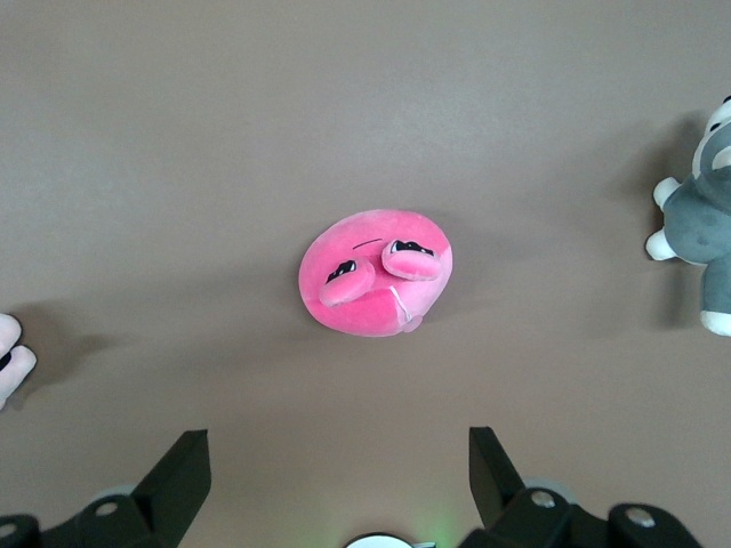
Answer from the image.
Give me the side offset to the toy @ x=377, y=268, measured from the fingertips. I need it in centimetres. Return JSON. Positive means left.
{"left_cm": -2.3}

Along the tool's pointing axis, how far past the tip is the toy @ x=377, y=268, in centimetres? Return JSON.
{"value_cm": 30.5}

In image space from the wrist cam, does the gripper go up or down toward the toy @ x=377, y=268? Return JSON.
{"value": "up"}

